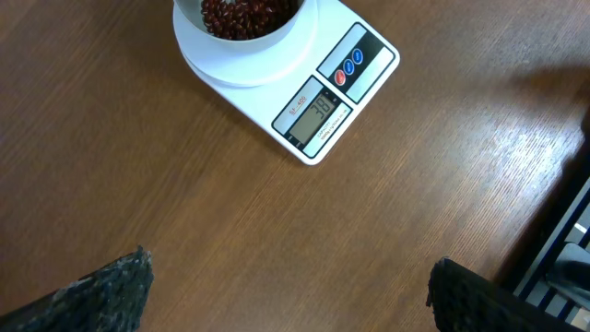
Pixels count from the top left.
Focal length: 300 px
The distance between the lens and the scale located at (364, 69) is 30.9 centimetres.
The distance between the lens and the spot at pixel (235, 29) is 28.3 centimetres.
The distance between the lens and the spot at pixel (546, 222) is 30.3 centimetres.
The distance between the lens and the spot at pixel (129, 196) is 31.9 centimetres.
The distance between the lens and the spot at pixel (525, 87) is 32.3 centimetres.
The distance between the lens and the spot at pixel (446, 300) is 9.0 centimetres.
